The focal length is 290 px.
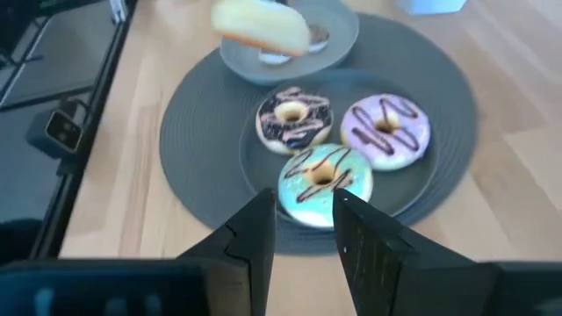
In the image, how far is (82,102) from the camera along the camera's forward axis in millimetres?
413

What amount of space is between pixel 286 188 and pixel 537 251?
207 mm

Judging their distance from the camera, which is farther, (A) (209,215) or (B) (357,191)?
(A) (209,215)

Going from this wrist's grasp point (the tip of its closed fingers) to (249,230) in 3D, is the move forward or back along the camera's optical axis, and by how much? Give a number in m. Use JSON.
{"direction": "back", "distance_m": 0.039}

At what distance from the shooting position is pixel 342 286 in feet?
0.77

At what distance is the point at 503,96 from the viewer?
30.9 centimetres

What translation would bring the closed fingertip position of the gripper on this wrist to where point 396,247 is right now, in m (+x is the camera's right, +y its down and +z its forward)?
(0.015, 0.001, -0.047)

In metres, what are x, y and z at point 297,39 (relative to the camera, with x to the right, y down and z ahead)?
(0.014, -0.102, 0.242)

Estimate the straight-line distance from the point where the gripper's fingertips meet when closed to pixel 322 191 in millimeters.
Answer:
126

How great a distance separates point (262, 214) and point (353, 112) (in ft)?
0.75

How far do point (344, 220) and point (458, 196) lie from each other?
0.22 meters

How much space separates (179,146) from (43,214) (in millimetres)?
177

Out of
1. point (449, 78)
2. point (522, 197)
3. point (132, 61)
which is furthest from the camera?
point (132, 61)

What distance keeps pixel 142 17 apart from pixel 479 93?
22.76 inches

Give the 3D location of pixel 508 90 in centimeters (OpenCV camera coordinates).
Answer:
(25.3, -7.5, 31.2)

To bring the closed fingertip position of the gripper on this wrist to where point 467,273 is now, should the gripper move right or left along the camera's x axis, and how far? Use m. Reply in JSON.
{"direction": "right", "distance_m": 0.016}

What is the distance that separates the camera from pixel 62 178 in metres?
0.35

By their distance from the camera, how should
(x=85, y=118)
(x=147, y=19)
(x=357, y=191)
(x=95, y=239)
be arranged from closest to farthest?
(x=357, y=191)
(x=95, y=239)
(x=85, y=118)
(x=147, y=19)

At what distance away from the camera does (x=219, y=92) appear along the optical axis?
15.17 inches

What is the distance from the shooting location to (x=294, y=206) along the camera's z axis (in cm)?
23.6

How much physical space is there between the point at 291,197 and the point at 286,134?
0.238 feet

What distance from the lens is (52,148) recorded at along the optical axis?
0.34 m

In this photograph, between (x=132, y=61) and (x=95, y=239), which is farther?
(x=132, y=61)

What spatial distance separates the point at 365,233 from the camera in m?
0.07

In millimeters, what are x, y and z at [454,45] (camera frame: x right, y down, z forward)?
(225, -146, 364)

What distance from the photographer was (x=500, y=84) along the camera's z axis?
1.045 ft

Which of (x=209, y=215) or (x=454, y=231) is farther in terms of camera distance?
(x=209, y=215)
